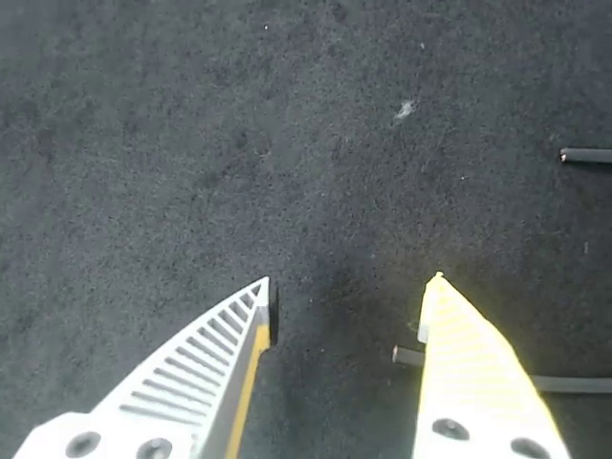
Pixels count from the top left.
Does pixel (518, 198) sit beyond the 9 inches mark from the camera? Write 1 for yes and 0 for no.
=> 0
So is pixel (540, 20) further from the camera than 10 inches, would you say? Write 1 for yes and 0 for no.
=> 0
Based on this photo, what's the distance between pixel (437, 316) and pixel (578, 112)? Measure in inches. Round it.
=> Around 4 inches
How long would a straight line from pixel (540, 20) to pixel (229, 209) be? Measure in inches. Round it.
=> Around 5 inches
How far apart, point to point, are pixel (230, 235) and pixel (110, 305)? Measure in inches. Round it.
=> Around 2 inches
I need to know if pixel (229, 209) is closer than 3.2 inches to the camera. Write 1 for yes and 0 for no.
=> 0
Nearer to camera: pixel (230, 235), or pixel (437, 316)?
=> Pixel (437, 316)
